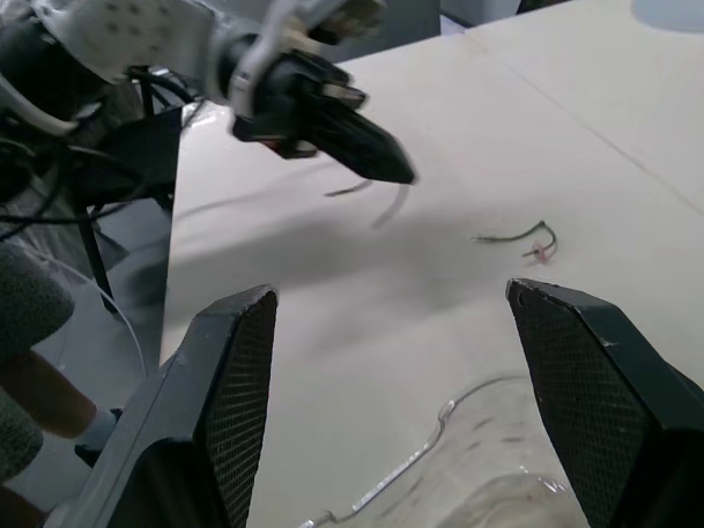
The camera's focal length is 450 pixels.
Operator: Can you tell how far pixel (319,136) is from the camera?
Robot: 0.267 m.
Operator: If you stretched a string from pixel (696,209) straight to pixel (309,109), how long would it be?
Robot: 0.281 m.
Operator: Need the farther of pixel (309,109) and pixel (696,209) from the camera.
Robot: Pixel (696,209).
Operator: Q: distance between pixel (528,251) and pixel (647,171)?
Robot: 0.133 m.
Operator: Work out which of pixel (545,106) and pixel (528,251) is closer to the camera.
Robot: Pixel (528,251).
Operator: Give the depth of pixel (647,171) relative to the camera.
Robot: 0.356 m.
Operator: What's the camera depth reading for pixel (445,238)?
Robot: 0.346 m.
